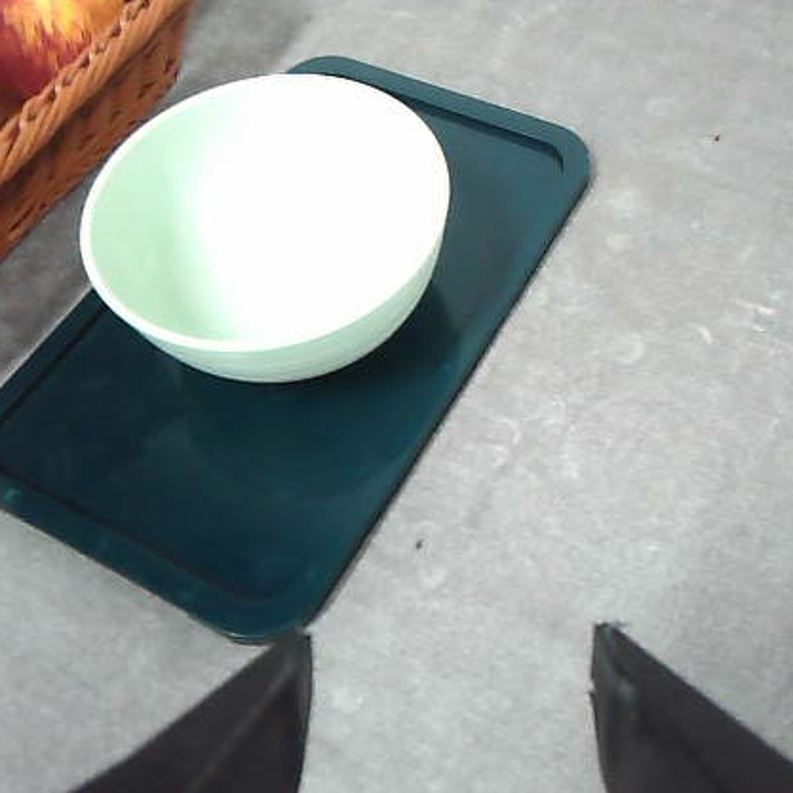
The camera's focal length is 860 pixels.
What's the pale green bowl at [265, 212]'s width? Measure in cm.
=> around 13.1 cm
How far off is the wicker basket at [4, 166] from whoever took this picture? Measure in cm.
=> around 33.4 cm
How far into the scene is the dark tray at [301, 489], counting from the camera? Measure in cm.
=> around 32.0 cm
